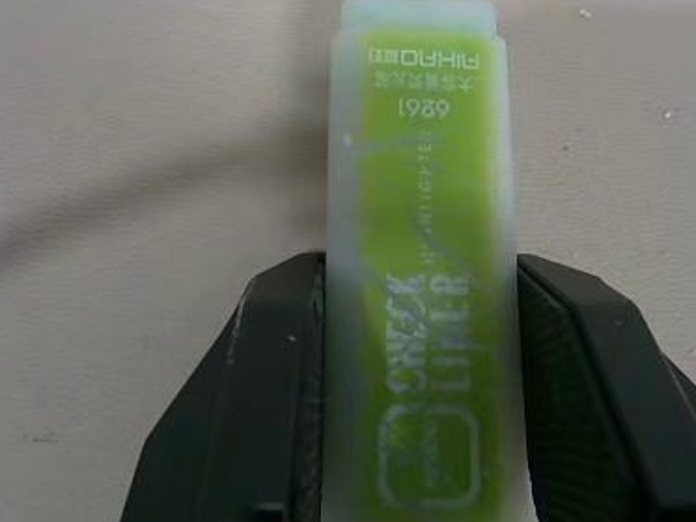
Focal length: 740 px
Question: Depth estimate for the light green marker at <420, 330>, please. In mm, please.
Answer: It's 88 millimeters away.

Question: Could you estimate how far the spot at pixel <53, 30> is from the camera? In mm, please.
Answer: It's about 112 millimeters away.

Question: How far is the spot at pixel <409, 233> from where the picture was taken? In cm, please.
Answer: 9.2 centimeters from the camera.

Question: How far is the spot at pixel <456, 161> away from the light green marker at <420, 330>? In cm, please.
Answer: The distance is about 2.3 centimeters.

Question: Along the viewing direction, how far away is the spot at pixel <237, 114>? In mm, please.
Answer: The spot at pixel <237, 114> sits about 109 millimeters away.

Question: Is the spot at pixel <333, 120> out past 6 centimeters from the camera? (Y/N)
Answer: Y

